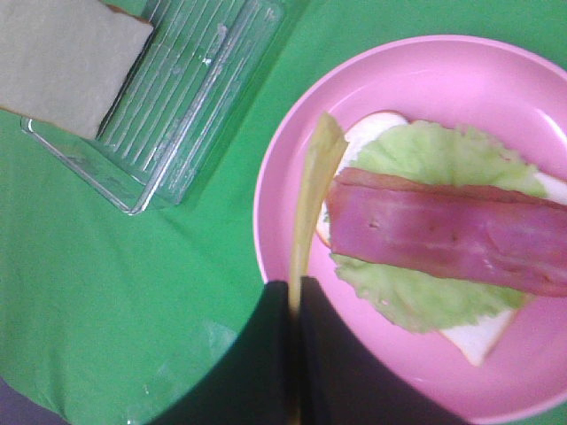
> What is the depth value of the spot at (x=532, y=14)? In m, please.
About 0.265 metres
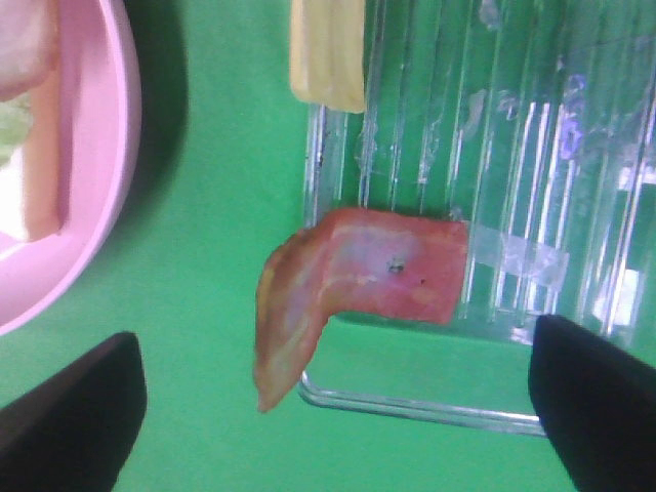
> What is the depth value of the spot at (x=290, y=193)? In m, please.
About 0.207 metres
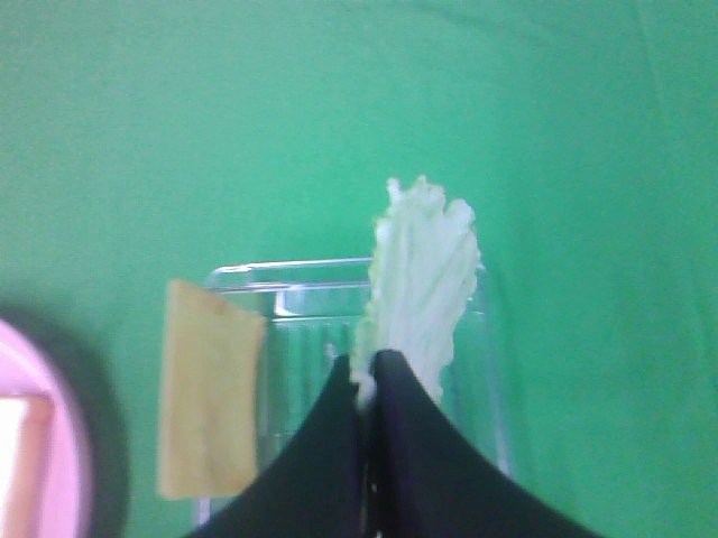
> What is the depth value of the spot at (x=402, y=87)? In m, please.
About 0.350 metres
